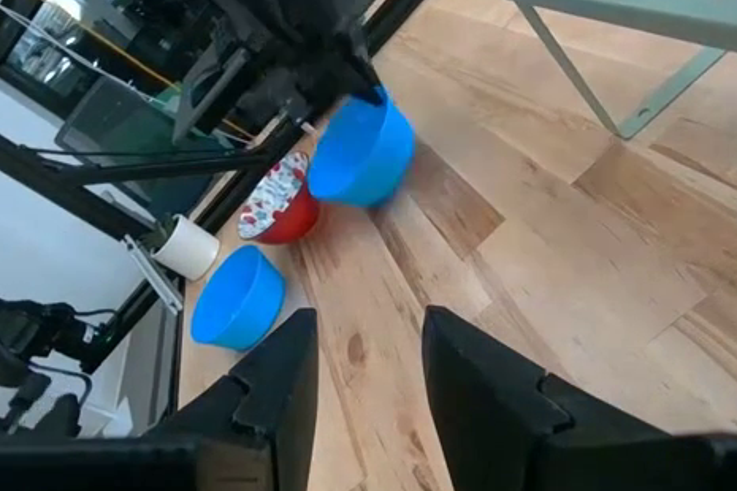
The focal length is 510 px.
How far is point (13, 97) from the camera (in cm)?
329.2
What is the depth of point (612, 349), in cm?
26.1
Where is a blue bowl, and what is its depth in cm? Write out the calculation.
Pixel: (365, 152)
Edges: (340, 201), (390, 100)
Size in pixels = sqrt((390 - 340)^2 + (201 - 100)^2) = 113 px
Physical size: about 10.4 cm
Depth = focal length * physical size / size in pixels = 510 * 10.4 / 113 = 46.9 cm
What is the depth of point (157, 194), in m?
1.585
